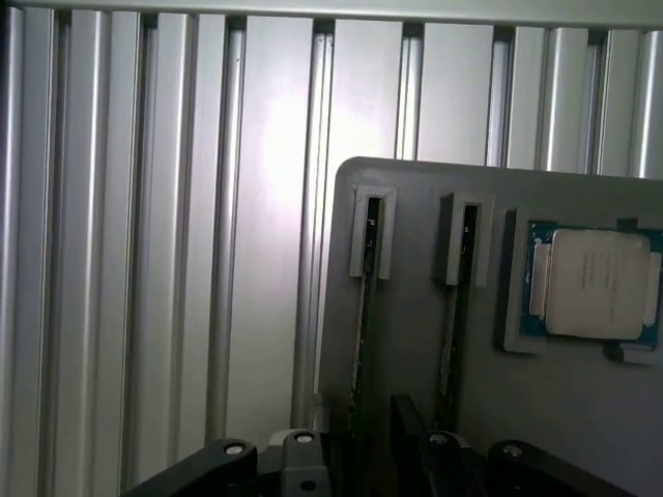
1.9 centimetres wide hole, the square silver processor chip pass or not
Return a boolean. False
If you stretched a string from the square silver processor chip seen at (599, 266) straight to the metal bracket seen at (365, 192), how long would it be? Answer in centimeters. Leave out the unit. 9.6
